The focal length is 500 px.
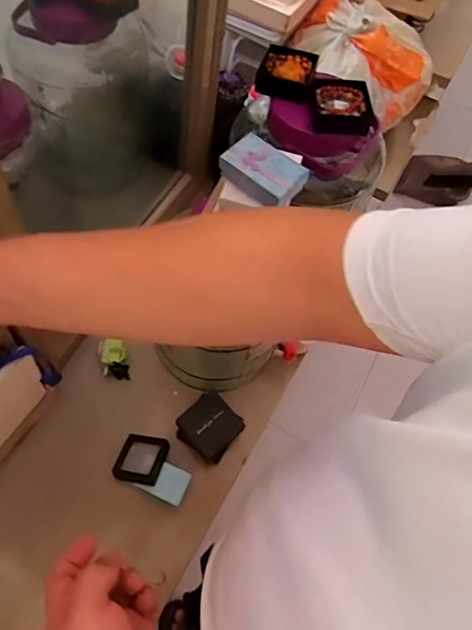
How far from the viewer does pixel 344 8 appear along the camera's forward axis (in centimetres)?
95.0

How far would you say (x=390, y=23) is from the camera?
3.129 feet

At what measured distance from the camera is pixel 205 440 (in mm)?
815

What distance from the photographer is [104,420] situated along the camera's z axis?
34.04 inches

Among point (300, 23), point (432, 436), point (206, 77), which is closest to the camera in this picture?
point (432, 436)

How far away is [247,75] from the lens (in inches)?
38.94

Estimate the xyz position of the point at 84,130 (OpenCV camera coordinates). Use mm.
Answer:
(-304, -368, 949)

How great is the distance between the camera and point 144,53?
2.878ft

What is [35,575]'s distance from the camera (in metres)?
0.779

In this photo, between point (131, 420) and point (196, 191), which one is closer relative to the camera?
point (131, 420)

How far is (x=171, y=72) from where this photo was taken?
928mm

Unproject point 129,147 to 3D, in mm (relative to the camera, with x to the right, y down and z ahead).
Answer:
(-230, -359, 1027)

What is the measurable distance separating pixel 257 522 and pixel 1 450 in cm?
54.1

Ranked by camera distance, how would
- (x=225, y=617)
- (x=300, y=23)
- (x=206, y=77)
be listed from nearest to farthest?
(x=225, y=617) → (x=206, y=77) → (x=300, y=23)

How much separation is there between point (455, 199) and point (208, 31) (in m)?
1.448

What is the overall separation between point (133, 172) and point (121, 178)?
3.1 cm

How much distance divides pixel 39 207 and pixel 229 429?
55.6cm

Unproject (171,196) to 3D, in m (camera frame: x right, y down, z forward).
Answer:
(-0.139, -0.253, 1.036)

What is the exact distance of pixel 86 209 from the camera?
3.341 feet

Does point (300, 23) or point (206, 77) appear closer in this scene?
point (206, 77)

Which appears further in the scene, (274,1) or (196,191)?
(196,191)

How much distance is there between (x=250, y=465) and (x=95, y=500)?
42.2 centimetres
